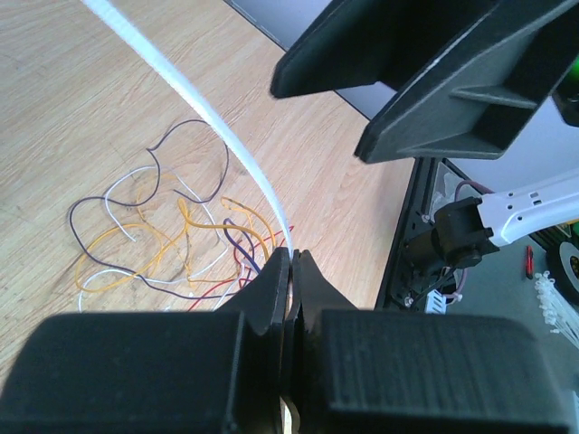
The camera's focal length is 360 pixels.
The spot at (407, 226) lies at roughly 24.5 inches from the camera.
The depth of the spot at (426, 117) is 4.6 inches.
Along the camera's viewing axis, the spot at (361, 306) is 20.3 inches out.
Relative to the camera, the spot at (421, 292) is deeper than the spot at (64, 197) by 7.3 inches.
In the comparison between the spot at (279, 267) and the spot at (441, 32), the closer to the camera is the spot at (279, 267).
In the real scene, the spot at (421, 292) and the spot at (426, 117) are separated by 19.8 inches, point to point.
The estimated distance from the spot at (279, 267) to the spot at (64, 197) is 14.2 inches.
